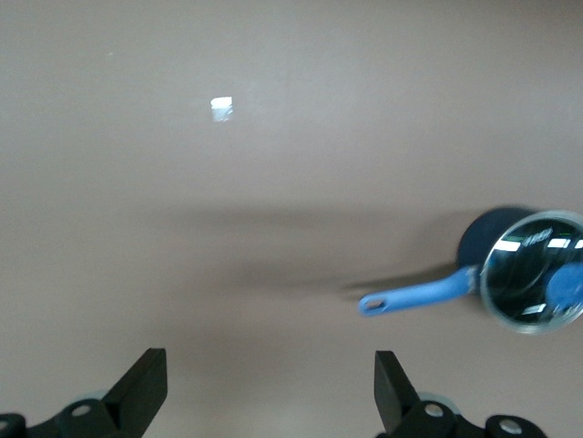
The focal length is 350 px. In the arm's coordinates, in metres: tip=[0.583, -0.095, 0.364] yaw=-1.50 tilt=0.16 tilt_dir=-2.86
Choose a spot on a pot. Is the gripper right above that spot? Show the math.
Pot: at (478, 239)
Going straight down, the gripper lands at: (278, 204)
Gap right in the picture ~ 0.287 m
Gap up in the picture ~ -0.051 m
Picture right, in the arm's axes = (cos(yaw), sin(yaw)) = (cos(-1.50), sin(-1.50)) = (0.071, -0.997)
Picture up, in the arm's axes = (-sin(yaw), cos(yaw)) = (0.997, 0.071)
Move = gap right * picture right + gap up * picture up = 0.287 * (0.071, -0.997) + (-0.051) * (0.997, 0.071) = (-0.030, -0.290) m
Goal = tip + move = (0.583, -0.095) + (-0.030, -0.290) = (0.553, -0.385) m
Length of the move = sqrt((-0.030)**2 + (-0.290)**2) = 0.292 m
Lined up (within 0.02 m)? 0.292 >= 0.02, so no
